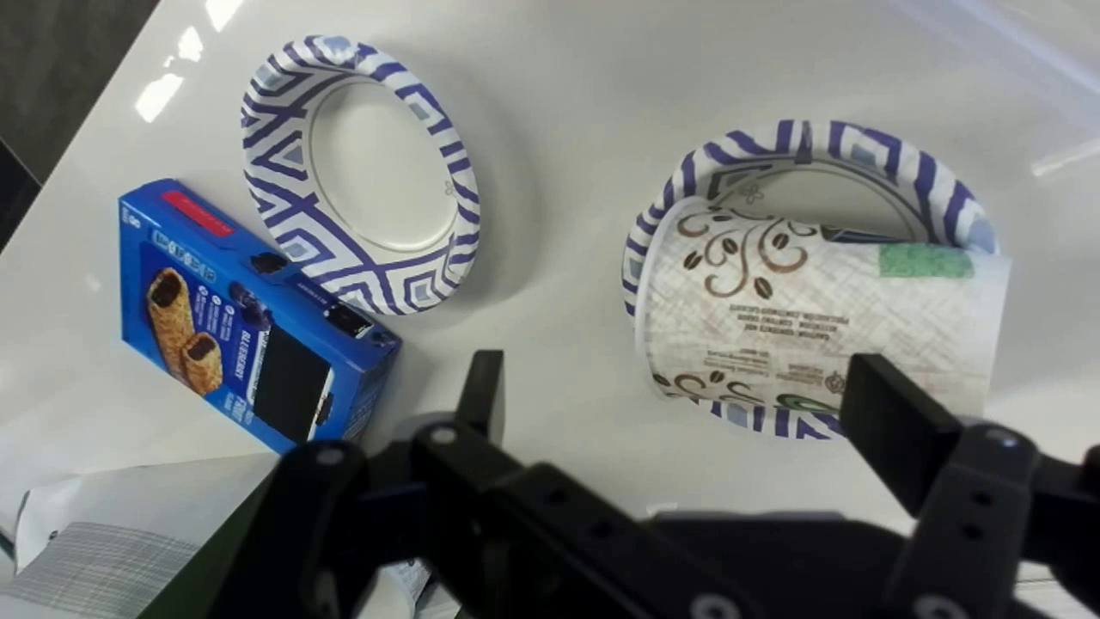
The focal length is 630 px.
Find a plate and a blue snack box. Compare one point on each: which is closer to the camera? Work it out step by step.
Plate: pixel (364, 190), depth ≈ 37.3 cm
Blue snack box: pixel (280, 355), depth ≈ 41.9 cm
Compare the depths: 37.3 < 41.9
Closer: plate
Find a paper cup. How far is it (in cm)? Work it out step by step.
Pixel: (773, 297)
Edges: (800, 410), (833, 229)
Apparent size = √((833 − 800)² + (410 − 229)²) = 184 px
Real size ≈ 6.6 cm
Depth = focal length × real size / apparent size = 630 × 6.6 / 184 = 22.6 cm
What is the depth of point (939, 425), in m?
0.124
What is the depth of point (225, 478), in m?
0.562
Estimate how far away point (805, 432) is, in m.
0.294
